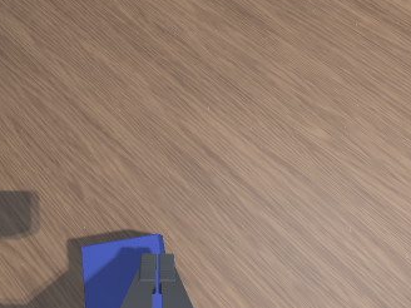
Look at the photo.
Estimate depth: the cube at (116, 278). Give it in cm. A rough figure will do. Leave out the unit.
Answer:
16
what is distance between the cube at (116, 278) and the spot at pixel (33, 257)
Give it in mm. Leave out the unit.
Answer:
97
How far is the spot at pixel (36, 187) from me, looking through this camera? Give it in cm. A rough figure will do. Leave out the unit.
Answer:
22
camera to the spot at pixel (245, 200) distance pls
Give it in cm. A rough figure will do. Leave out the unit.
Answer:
23
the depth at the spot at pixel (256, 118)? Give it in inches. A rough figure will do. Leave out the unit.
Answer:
10
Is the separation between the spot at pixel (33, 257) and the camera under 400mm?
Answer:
Yes
